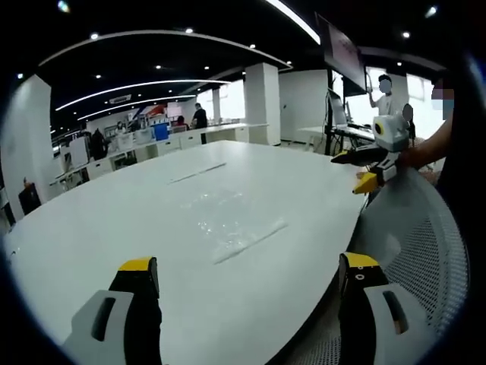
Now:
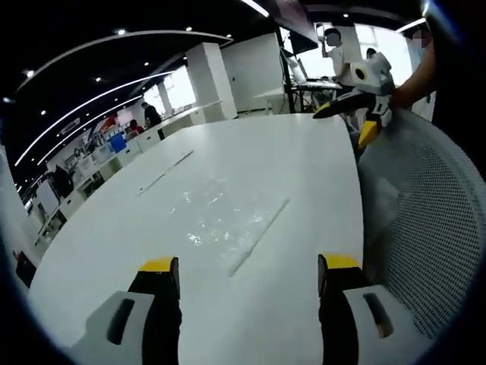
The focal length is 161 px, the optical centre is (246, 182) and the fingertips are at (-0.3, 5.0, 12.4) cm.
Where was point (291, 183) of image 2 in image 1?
[294, 213]
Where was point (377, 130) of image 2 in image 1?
[378, 182]
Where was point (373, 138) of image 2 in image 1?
[374, 189]
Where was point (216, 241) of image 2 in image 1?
[213, 238]
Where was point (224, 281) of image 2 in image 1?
[208, 269]
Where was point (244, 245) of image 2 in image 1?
[234, 247]
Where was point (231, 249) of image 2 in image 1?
[223, 247]
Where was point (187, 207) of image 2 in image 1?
[202, 208]
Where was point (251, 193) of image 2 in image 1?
[260, 211]
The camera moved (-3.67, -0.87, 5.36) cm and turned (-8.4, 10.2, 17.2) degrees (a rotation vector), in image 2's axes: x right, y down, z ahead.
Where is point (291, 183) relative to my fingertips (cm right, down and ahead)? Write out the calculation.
In image 1: (294, 213)
Lens distortion: too large to triangulate
Depth by eye ~ 31.9 cm
Right of the camera = (x - centre x) * depth / focal length = (291 - 246) * 31.9 / 161 = 8.9 cm
Down from the camera = (y - centre y) * depth / focal length = (183 - 182) * 31.9 / 161 = 0.2 cm
From the fingertips = (right, down, depth) - fingertips = (8.9, 0.2, 31.9) - (-0.3, 5.0, 12.4) = (9.2, -4.8, 19.5) cm
If I closed now, would that point be between the fingertips? no
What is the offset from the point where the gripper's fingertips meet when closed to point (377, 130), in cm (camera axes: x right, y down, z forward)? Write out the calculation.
In image 1: (378, 182)
Lens distortion: too large to triangulate
Depth by eye ~ 17.5 cm
Right of the camera ~ 19.9 cm
Down from the camera ~ -7.9 cm
From the fingertips = (right, down, depth) - fingertips = (19.9, -7.9, 17.5) - (-0.3, 5.0, 12.4) = (20.2, -12.9, 5.1) cm
If I closed now, would that point be between the fingertips? no
